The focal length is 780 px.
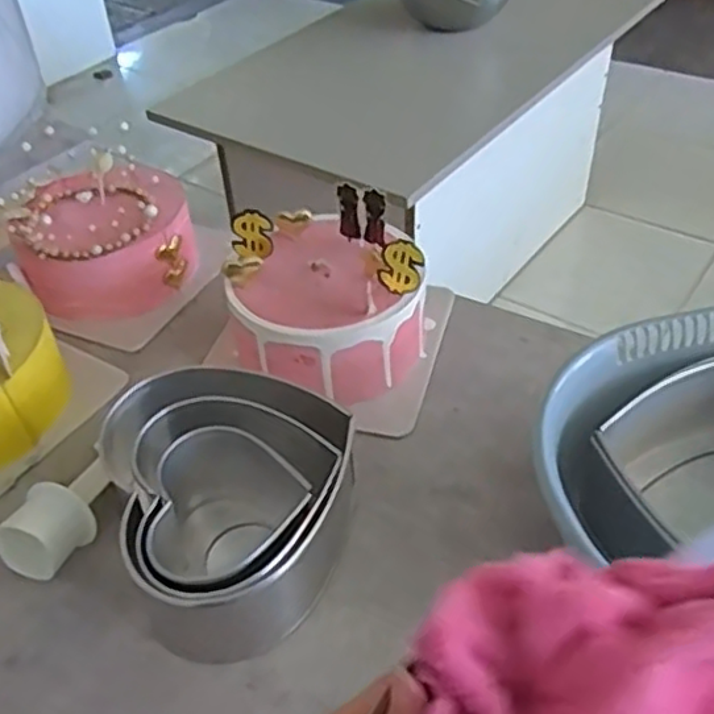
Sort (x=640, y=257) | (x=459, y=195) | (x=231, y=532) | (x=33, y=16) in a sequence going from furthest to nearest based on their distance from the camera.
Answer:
(x=33, y=16), (x=640, y=257), (x=459, y=195), (x=231, y=532)

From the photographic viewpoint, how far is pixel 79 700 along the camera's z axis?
0.52 m

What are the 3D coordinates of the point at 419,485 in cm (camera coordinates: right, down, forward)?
(5.0, 10.2, 62.3)

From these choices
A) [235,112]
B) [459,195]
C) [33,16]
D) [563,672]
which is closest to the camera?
[563,672]

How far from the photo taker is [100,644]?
0.54m

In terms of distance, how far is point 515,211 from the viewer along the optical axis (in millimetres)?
1419

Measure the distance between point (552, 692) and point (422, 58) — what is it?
1.36 meters

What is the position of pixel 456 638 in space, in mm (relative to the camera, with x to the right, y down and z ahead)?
(30, 85, 236)

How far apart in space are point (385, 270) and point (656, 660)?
1.582 feet

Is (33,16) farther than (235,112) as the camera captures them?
Yes

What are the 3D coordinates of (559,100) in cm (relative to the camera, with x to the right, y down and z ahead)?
(33.9, -43.0, 131.2)

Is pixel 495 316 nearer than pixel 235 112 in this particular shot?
Yes

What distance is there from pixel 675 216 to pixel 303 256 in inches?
60.50

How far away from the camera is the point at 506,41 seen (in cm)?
140.6

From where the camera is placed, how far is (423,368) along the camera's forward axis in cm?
72.2

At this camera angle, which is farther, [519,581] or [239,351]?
[239,351]

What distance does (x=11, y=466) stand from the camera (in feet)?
2.15

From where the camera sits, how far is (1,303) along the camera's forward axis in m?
0.71

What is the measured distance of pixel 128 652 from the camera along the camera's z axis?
537 millimetres

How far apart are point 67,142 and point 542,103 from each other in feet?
2.43

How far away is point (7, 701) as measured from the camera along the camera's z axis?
0.52 metres

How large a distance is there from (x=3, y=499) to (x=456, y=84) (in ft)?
3.67

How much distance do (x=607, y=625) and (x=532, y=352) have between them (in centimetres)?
52.0
